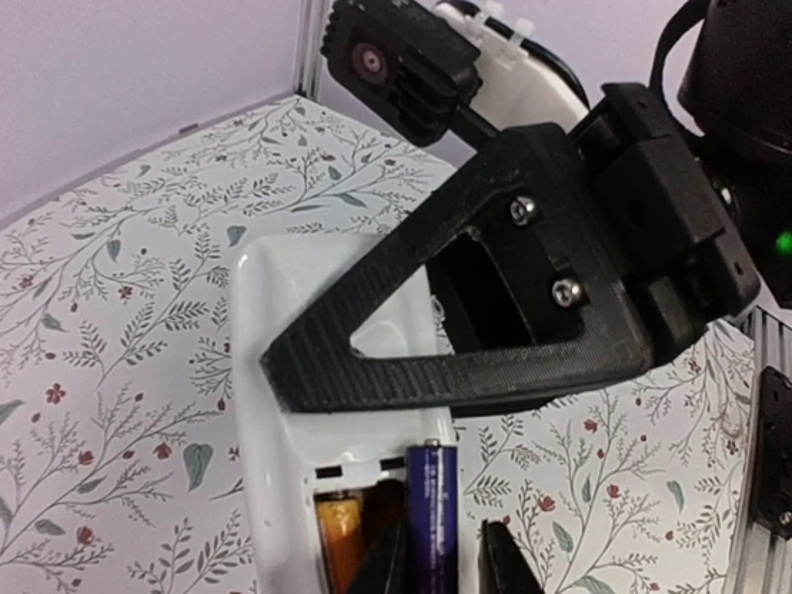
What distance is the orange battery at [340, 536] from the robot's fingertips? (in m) 0.022 metres
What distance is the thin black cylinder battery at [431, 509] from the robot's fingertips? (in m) 0.012 metres
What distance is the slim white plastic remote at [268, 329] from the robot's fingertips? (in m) 0.058 metres
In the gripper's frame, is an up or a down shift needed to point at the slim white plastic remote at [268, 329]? up
